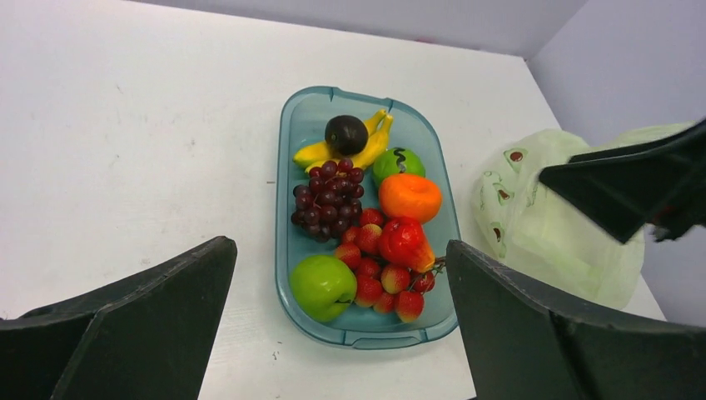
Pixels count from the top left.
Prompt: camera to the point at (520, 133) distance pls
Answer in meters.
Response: 0.788 m

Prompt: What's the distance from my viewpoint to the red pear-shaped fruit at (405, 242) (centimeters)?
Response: 42.7 cm

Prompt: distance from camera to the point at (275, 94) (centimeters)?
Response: 60.7 cm

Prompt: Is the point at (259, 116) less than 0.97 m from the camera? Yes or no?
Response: Yes

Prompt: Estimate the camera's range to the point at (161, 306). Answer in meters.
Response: 0.094 m

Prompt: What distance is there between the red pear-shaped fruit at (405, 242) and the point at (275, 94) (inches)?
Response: 13.8 in

